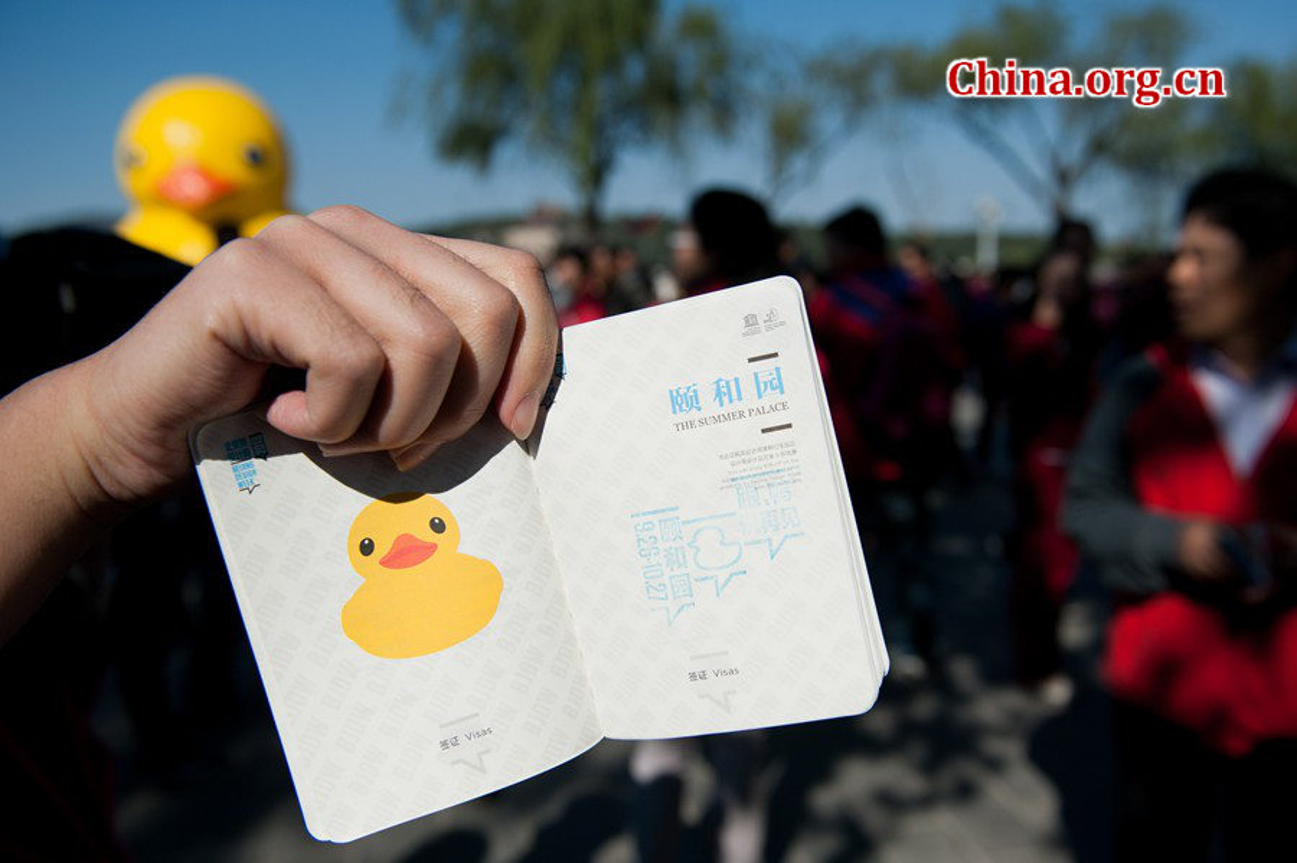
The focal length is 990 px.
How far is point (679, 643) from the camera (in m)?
0.290
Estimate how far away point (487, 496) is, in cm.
28.2
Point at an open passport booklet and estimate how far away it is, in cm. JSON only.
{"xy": [556, 566], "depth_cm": 29.4}
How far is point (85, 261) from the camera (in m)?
0.346
